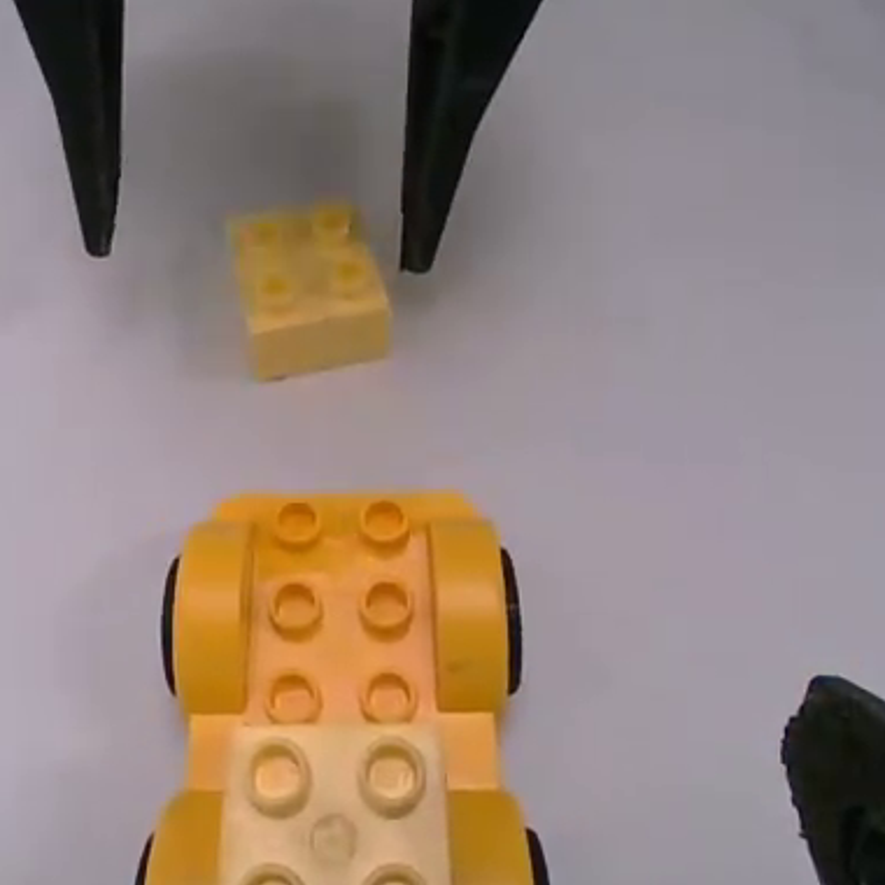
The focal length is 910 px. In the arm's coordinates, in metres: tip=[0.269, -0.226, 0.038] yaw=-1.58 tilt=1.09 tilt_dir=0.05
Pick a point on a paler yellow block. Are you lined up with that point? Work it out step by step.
Paler yellow block: pixel (334, 837)
Going straight down, the gripper lands at: (369, 808)
Gap right in the picture ≈ -0.005 m
Gap up in the picture ≈ -0.004 m
Picture right, in the arm's axes = (cos(yaw), sin(yaw)) = (cos(-1.58), sin(-1.58)) = (-0.009, -1.000)
Picture up, in the arm's axes = (-sin(yaw), cos(yaw)) = (1.000, -0.009)
Move = gap right × picture right + gap up × picture up = -0.005 × (-0.009, -1.000) + (-0.004) × (1.000, -0.009) = (-0.004, 0.005) m
Target = tip + move = (0.269, -0.226) + (-0.004, 0.005) = (0.265, -0.221) m
Distance to move = √((-0.004)² + 0.005²) = 0.006 m
Lined up (within 0.02 m)? 0.006 < 0.02, so yes
